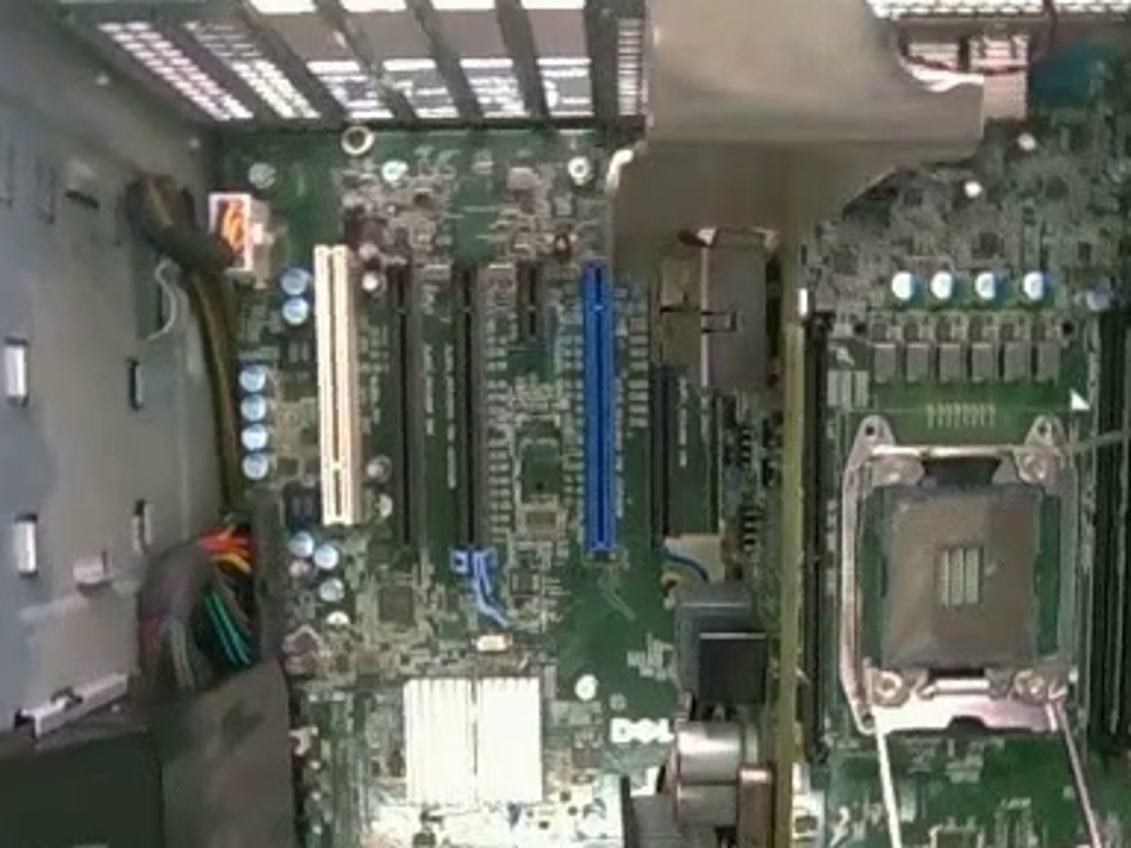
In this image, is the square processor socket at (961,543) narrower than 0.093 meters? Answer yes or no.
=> Yes.
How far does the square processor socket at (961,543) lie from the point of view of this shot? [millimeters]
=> 373 millimeters.
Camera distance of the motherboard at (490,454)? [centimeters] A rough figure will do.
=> 37 centimeters.
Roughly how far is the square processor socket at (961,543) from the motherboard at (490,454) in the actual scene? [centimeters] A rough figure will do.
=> 15 centimeters.
